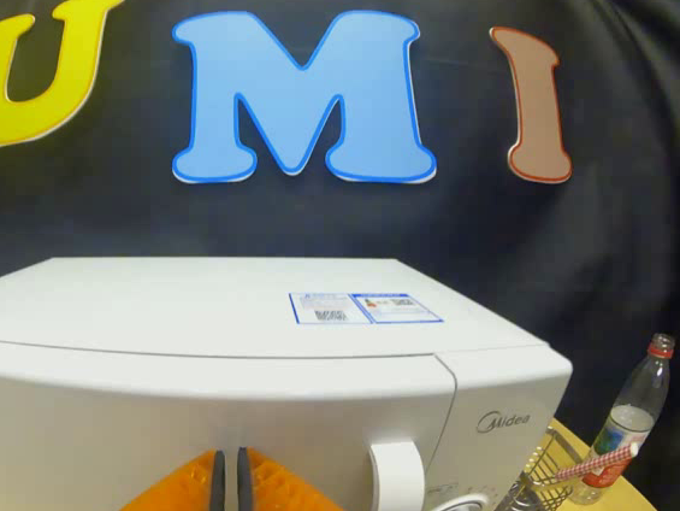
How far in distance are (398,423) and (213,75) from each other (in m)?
0.512

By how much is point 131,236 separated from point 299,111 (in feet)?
0.968

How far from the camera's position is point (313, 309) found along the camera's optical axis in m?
0.215

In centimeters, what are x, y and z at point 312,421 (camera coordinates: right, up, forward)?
(-0.7, -6.8, 13.0)

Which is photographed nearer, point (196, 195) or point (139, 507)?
point (139, 507)

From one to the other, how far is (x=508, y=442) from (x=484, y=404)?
0.040 m

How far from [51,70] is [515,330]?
65.8 cm

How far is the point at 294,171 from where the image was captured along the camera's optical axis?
49.8cm

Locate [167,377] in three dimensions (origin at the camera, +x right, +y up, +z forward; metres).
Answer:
(-0.059, -0.049, 0.122)

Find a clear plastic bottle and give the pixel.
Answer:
(626, 421)

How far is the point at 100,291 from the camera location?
218mm

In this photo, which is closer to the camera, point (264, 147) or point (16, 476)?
point (16, 476)

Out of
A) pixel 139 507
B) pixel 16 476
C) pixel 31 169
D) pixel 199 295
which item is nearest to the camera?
pixel 139 507

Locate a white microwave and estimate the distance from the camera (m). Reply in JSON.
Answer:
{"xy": [181, 392], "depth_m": 0.119}

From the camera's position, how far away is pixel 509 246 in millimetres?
549

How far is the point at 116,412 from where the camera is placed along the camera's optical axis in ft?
0.375

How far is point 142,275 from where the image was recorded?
270 mm

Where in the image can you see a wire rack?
[534, 492]

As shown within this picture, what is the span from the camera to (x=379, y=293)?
0.261m

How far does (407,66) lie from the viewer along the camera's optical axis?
1.614 feet
